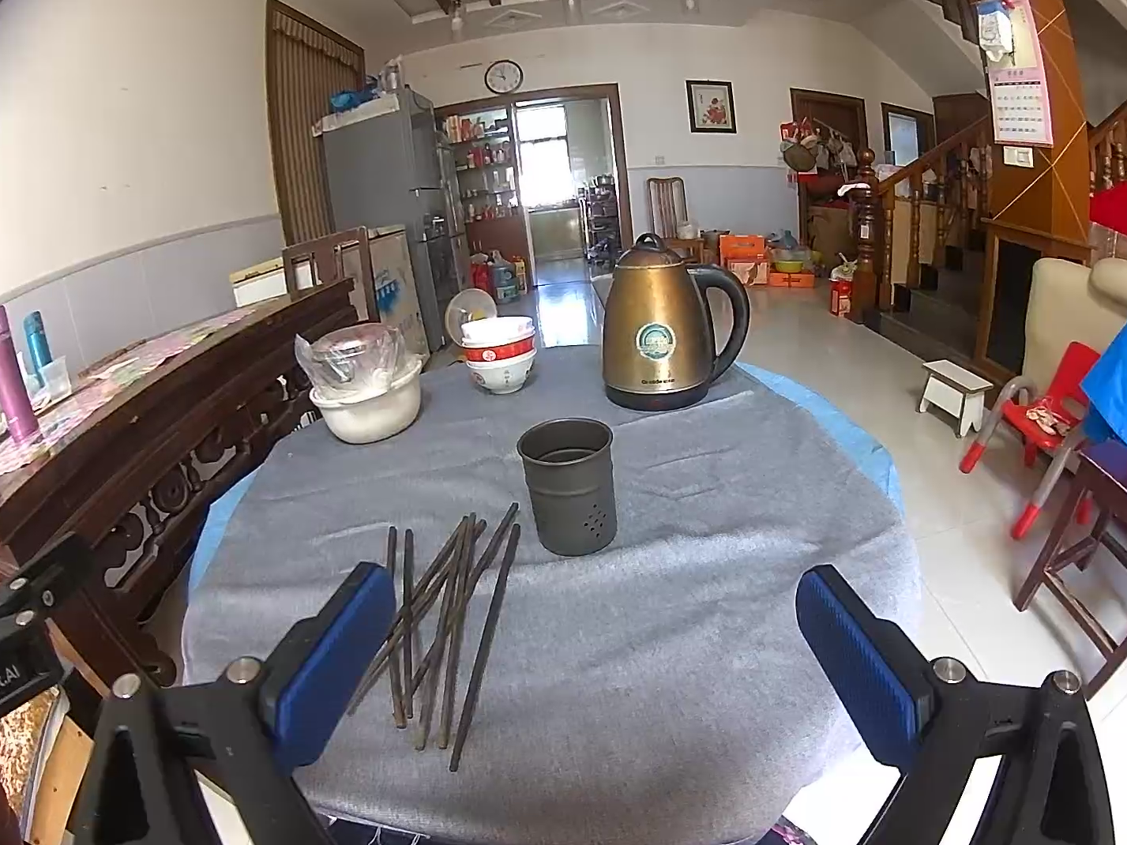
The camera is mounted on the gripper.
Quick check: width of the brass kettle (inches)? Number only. 8.0
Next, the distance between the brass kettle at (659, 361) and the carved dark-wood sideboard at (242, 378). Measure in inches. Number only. 25.8
